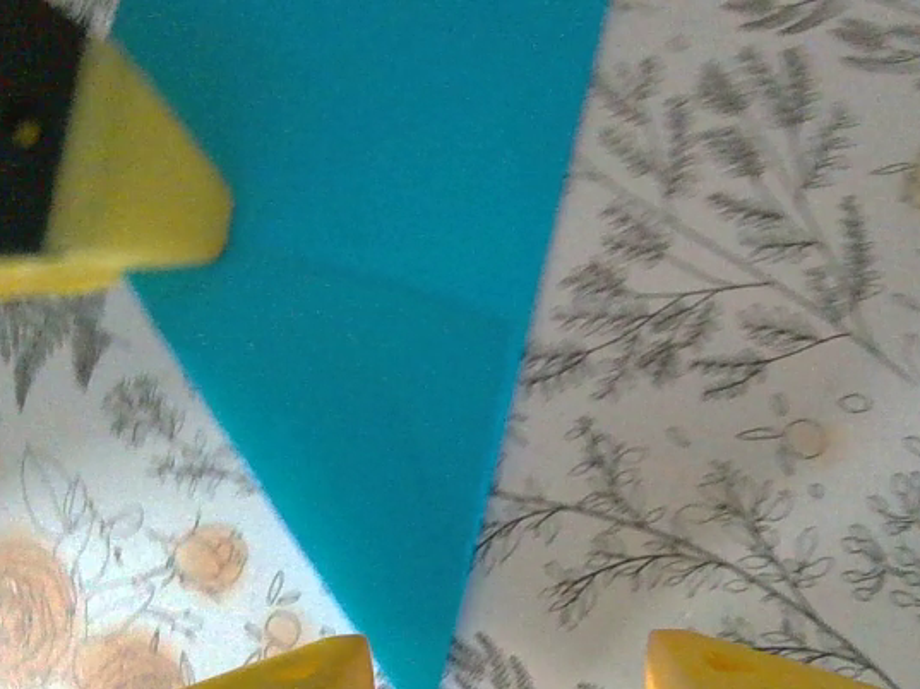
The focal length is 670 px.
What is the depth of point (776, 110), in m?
0.161
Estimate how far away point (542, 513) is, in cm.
15.7
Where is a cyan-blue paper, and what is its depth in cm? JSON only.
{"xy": [388, 137], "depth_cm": 16.0}
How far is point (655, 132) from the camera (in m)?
0.165
